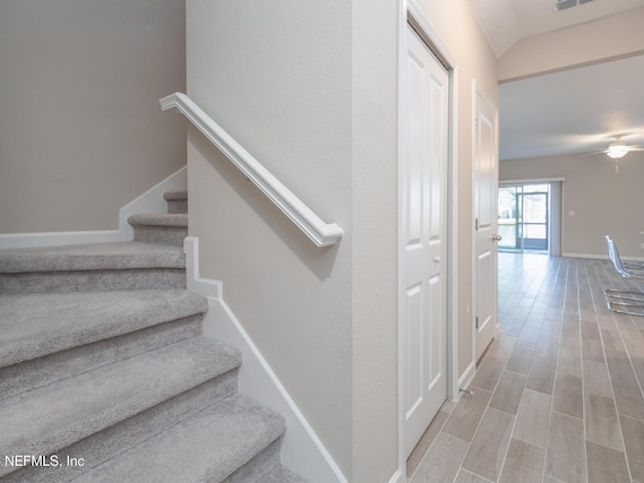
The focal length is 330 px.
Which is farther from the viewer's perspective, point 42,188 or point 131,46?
point 131,46

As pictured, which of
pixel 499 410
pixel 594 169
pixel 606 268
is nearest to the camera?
pixel 499 410

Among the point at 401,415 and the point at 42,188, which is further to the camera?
the point at 42,188

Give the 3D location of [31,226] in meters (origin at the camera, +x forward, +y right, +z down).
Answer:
(1.95, -1.74, -0.09)

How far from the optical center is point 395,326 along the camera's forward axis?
1324mm

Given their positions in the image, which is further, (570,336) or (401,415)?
(570,336)

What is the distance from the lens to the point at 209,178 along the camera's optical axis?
58.6 inches

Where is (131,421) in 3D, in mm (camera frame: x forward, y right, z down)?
(1046, -609, 577)

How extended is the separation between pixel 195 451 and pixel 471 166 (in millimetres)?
2237

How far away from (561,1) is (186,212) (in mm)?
3118

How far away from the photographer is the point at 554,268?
6.84 m

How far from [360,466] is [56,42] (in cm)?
279

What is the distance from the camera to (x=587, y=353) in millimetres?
2665

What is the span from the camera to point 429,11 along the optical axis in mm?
1640

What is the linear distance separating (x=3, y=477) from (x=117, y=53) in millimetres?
2478

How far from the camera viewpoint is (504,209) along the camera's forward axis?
33.6 feet

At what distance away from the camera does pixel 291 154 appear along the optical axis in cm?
119

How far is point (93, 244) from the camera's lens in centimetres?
210

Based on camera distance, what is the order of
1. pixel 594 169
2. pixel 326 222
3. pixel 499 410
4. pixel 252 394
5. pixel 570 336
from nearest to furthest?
pixel 326 222
pixel 252 394
pixel 499 410
pixel 570 336
pixel 594 169

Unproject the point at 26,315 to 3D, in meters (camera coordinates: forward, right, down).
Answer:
(1.26, -1.14, 0.28)

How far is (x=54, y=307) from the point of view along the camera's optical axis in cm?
135

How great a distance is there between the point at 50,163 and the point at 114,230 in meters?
0.54

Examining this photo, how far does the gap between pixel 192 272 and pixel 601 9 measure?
338cm
